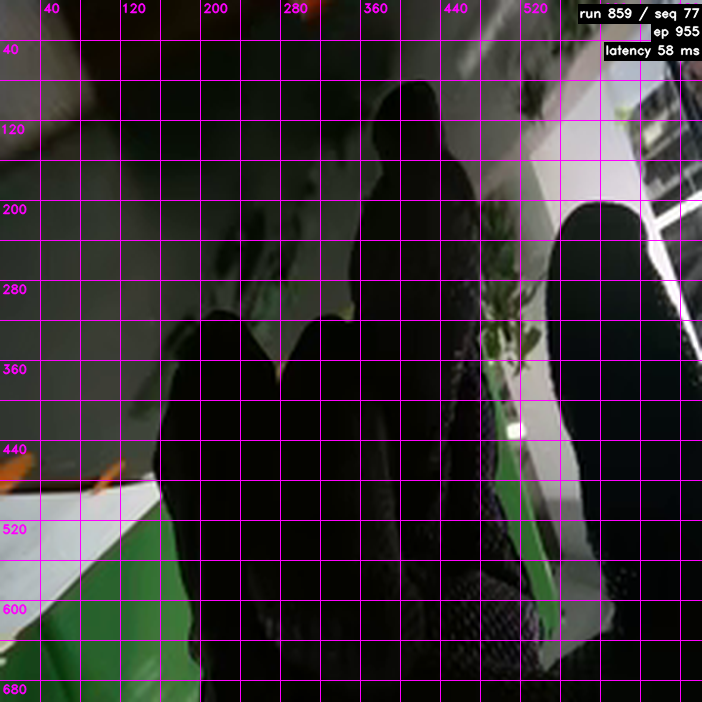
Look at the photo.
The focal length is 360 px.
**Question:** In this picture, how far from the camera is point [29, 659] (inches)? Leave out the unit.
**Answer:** 43.2

